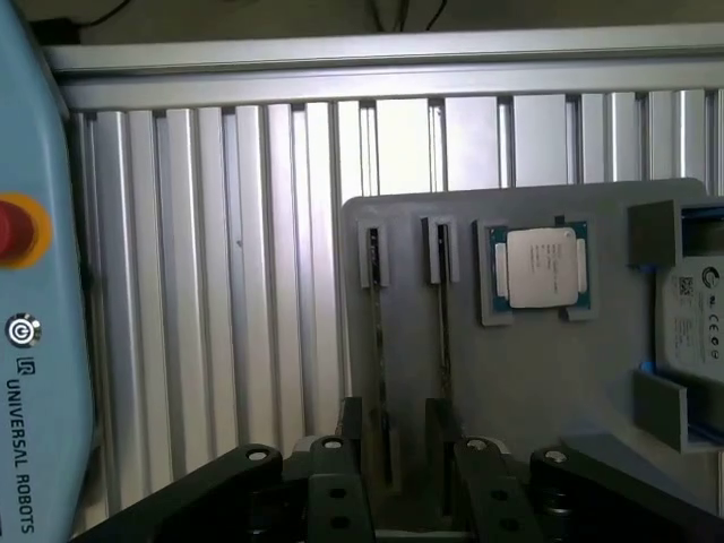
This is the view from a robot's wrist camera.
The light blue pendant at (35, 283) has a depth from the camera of 218 mm.
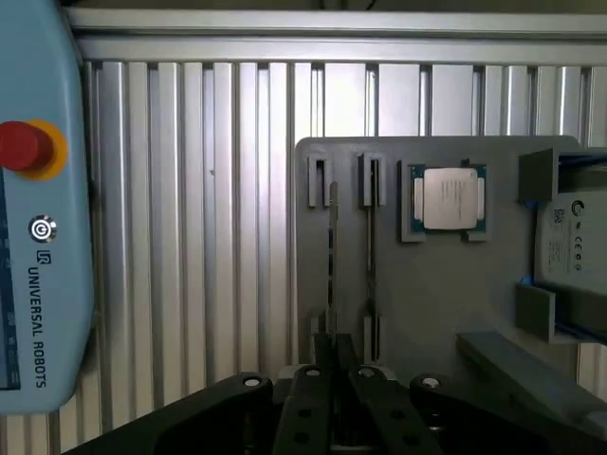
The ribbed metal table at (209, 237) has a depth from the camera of 280 mm.
